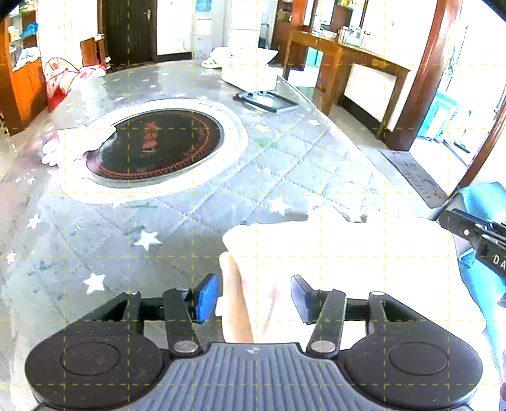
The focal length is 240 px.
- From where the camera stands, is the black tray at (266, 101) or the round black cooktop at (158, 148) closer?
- The round black cooktop is closer to the camera.
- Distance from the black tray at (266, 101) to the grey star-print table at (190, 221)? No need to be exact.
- It's about 346 millimetres.
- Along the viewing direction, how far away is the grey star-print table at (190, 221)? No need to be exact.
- Roughly 232 millimetres.
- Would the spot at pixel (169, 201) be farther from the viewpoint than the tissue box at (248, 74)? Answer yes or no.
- No
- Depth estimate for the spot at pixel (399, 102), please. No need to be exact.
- The camera is 1561 millimetres from the spot at pixel (399, 102).
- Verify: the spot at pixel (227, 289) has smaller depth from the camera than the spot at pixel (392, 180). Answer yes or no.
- Yes
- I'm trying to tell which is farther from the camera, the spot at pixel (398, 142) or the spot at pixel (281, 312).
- My answer is the spot at pixel (398, 142).
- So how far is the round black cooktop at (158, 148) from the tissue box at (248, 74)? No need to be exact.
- The distance is about 284 millimetres.
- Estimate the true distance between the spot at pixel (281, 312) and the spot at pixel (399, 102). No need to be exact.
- My estimate is 2177 millimetres.
